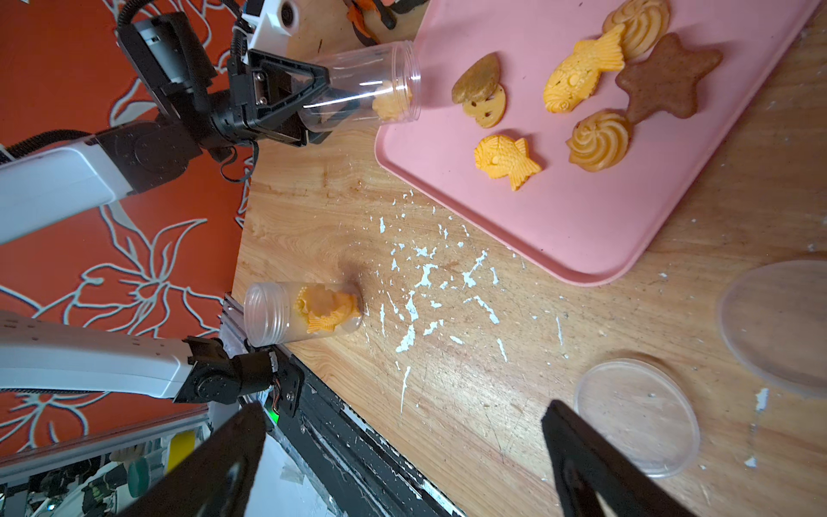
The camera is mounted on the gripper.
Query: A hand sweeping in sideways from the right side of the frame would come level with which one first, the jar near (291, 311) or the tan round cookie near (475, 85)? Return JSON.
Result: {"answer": "the tan round cookie"}
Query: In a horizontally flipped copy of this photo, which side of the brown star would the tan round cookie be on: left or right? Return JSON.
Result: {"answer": "right"}
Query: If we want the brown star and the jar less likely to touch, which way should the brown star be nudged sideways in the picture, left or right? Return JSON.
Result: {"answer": "right"}
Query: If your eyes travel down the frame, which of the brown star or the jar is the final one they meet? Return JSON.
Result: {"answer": "the jar"}
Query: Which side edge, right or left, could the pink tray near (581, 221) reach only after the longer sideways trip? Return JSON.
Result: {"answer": "left"}
